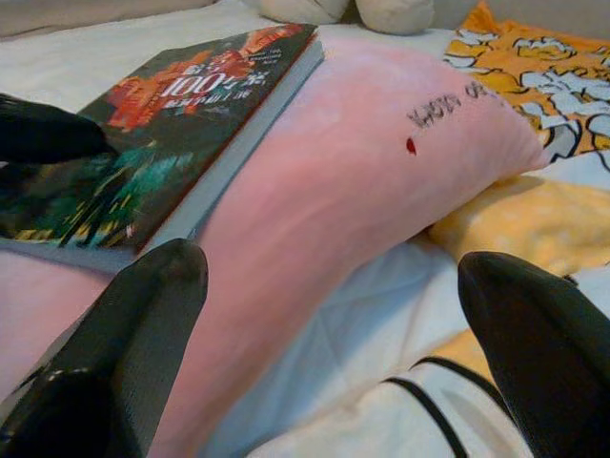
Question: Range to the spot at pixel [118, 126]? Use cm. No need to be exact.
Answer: 23 centimetres.

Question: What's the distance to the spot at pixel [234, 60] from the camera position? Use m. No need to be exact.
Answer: 0.25 metres.

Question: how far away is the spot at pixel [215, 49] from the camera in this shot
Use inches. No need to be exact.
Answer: 11 inches.

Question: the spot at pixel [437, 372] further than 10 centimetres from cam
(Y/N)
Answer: Y.

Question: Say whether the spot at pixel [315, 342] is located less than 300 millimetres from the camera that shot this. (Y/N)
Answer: Y.

